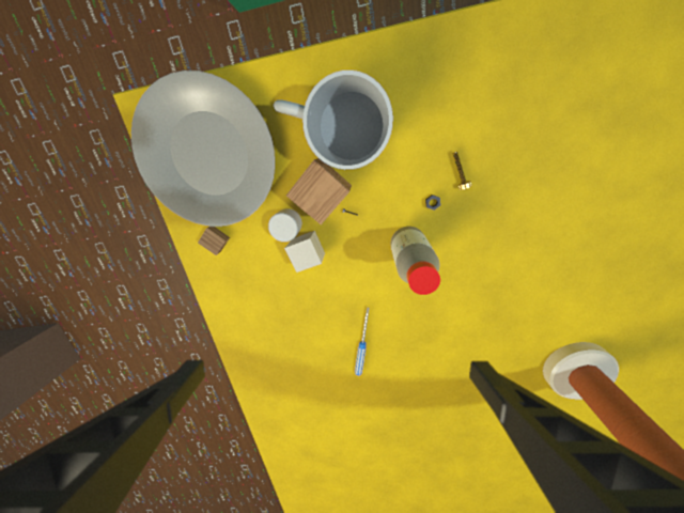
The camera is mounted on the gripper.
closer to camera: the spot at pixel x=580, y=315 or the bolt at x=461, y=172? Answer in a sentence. For the spot at pixel x=580, y=315 versus the bolt at x=461, y=172, closer to the camera is the bolt at x=461, y=172.
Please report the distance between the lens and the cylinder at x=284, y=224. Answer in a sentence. From where the picture was taken, the cylinder at x=284, y=224 is about 35.1 cm away.
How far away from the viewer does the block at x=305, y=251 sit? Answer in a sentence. The range from the camera to the block at x=305, y=251 is 35.4 cm.
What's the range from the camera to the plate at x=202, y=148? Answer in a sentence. The estimated depth of the plate at x=202, y=148 from the camera is 34.7 cm.
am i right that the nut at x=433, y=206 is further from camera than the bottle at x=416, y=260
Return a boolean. True
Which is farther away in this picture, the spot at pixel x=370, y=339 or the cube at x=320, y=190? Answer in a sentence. In terms of distance to the camera, between the spot at pixel x=370, y=339 and the cube at x=320, y=190 the larger belongs to the spot at pixel x=370, y=339.
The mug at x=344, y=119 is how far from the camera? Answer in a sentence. Measured from the camera, the mug at x=344, y=119 is 32.4 cm away.
